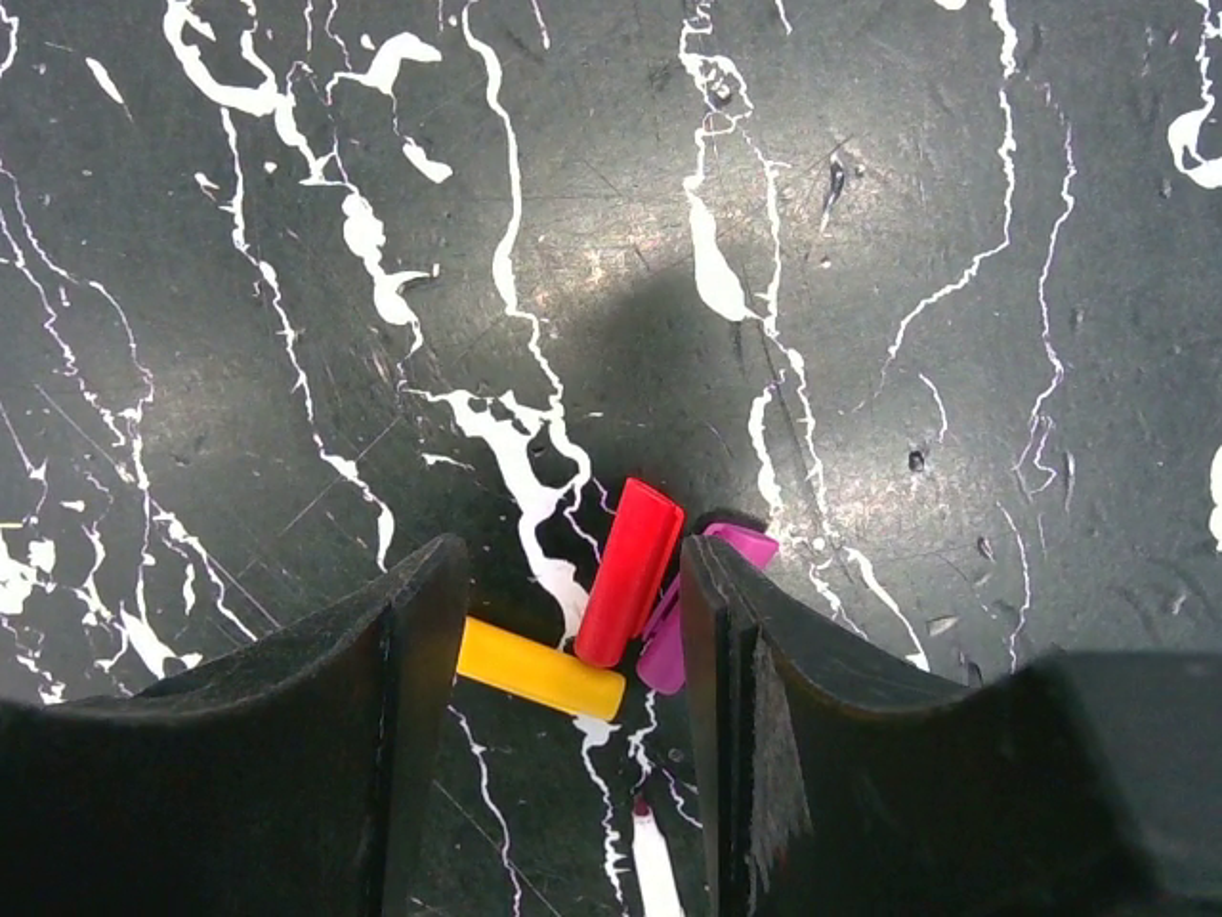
Down or up in the picture: which way must the purple cap located at (659, 667) go to end up at the red pen cap located at (646, 526)? Answer in JSON.
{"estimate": "up"}

the spot where the yellow cap located at (499, 658) is: what camera-relative move (left/right, up/down, forward/back) gets the red pen cap located at (646, 526) there? In centimeters, please. Count left and down and forward as positive. Answer in JSON.
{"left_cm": 3.2, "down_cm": 3.0, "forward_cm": 0.7}

